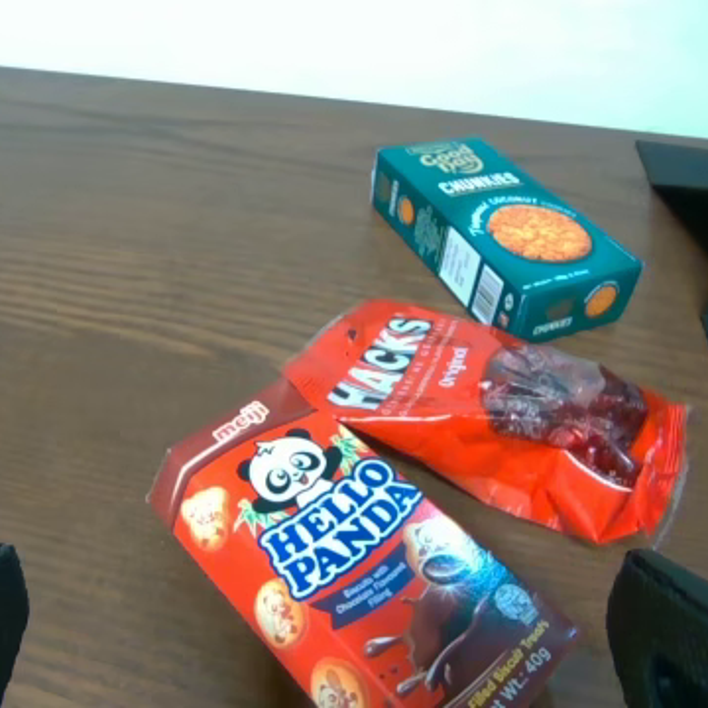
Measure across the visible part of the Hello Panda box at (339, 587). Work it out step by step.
Physical span ≈ 7.1 cm
Edges: (278, 658), (422, 493)
Span in the image = √((422 - 278)² + (658 - 493)²) = 219 px
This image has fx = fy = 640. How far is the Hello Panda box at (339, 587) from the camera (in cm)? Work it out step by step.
Distance from the camera = focal length · physical span / span in the image = 640 · 7.1 / 219 = 20.7 cm
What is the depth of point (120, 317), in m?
0.350
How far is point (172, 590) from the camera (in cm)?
23.8
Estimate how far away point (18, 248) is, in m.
0.393
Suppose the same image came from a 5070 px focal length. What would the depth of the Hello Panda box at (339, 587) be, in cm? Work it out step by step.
Distance from the camera = focal length · physical span / span in the image = 5070 · 7.1 / 219 = 164.4 cm
